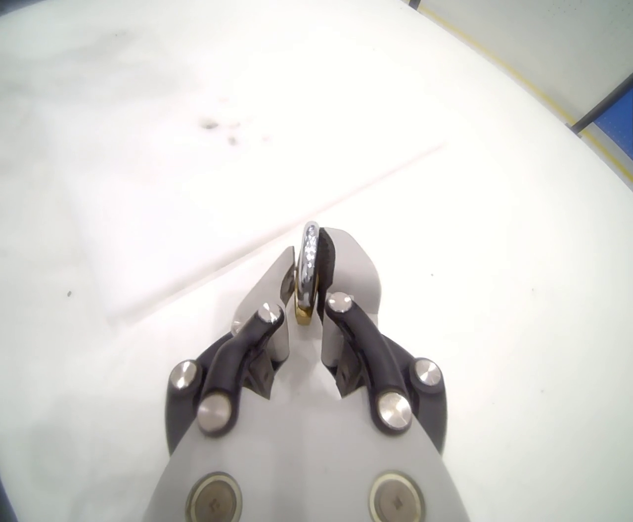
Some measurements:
Operator: Which of the two, the lock at (x=307, y=291) or the surface at (x=562, y=123), is further from the camera?
Robot: surface at (x=562, y=123)
Operator: Camera-wise, the surface at (x=115, y=364) or the surface at (x=120, y=170), which is closer?
Robot: surface at (x=115, y=364)
Operator: For this photo, is the surface at (x=518, y=353) or the surface at (x=133, y=363) closer to the camera?
Robot: surface at (x=133, y=363)
Operator: Which object has the greater depth, the surface at (x=501, y=88) or the surface at (x=522, y=355)?
Robot: surface at (x=501, y=88)
